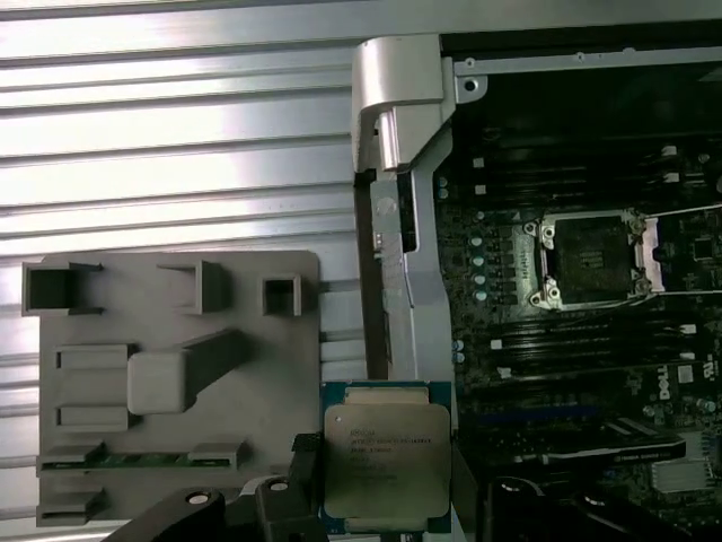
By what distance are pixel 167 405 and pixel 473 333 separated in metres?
0.22

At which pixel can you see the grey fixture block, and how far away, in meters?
[169, 385], 0.212 meters

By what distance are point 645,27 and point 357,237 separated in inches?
8.84

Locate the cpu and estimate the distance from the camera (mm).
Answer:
(385, 459), 150 mm

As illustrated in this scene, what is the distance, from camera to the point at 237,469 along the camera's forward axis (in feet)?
1.08

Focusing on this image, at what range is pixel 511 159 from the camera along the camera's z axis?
1.135ft

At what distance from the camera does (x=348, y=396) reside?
0.15 metres

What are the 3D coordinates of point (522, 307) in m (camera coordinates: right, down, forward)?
(0.126, 0.025, 0.344)

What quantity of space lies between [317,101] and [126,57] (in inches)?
6.30

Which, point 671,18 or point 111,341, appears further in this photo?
point 671,18

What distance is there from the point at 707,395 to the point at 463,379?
0.20 metres

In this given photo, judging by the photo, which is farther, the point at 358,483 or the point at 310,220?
the point at 310,220

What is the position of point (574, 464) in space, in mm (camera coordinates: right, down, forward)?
(133, 116, 273)

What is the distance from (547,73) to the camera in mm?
202

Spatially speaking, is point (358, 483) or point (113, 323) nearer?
point (358, 483)

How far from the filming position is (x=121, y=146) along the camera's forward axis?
1.180 ft

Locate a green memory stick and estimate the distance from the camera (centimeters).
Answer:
(142, 459), 33.8 centimeters

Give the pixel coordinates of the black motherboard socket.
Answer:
(592,261)

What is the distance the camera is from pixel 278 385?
13.86 inches

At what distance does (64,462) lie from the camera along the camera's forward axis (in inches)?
12.65

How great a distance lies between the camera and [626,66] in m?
0.20
